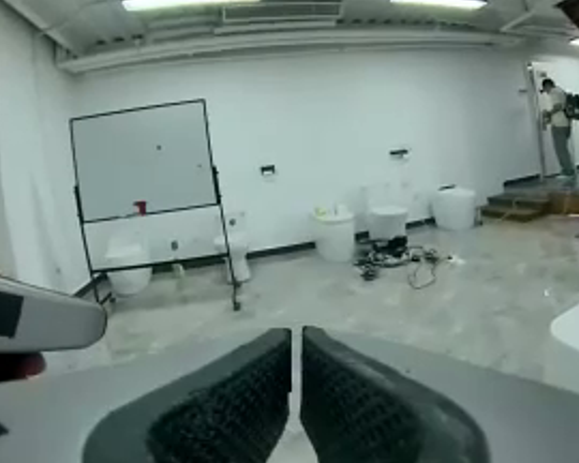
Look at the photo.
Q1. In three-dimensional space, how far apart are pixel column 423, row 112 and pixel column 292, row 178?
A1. about 2.09 m

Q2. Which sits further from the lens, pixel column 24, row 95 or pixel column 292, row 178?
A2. pixel column 292, row 178

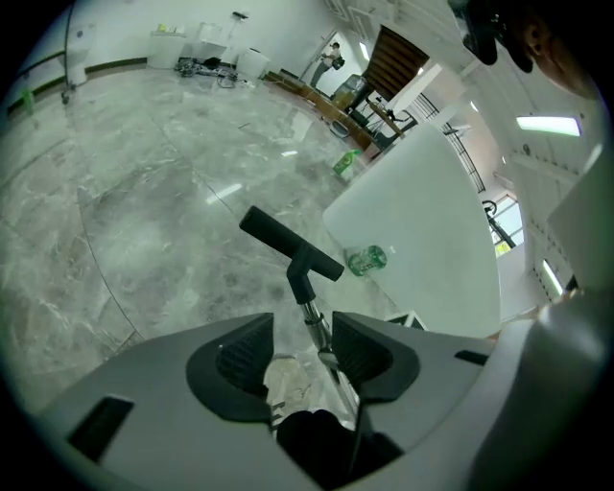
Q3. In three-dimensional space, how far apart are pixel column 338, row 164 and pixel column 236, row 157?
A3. about 0.79 m

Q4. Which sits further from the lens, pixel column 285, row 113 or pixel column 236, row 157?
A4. pixel column 285, row 113

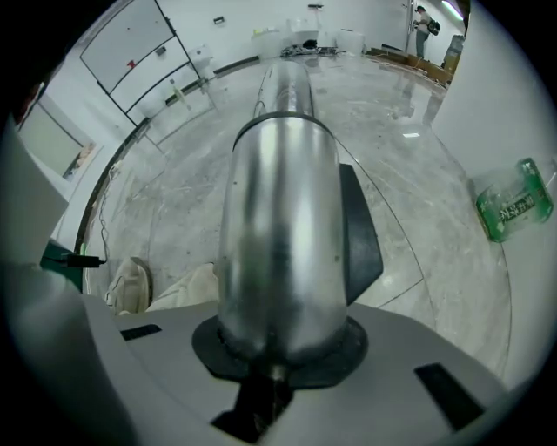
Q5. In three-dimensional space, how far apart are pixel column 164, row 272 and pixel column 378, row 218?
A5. about 0.32 m

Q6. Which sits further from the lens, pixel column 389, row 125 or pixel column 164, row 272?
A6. pixel column 389, row 125

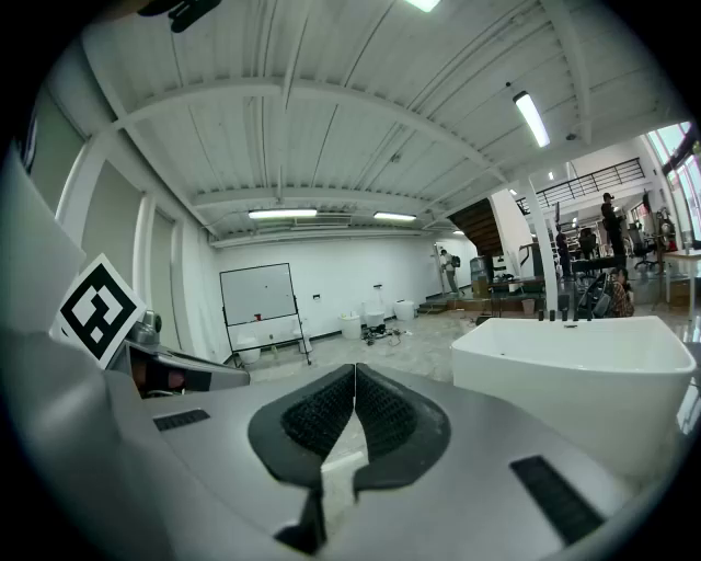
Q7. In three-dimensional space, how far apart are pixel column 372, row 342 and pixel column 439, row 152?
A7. about 3.54 m

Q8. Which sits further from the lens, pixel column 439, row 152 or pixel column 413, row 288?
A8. pixel column 413, row 288

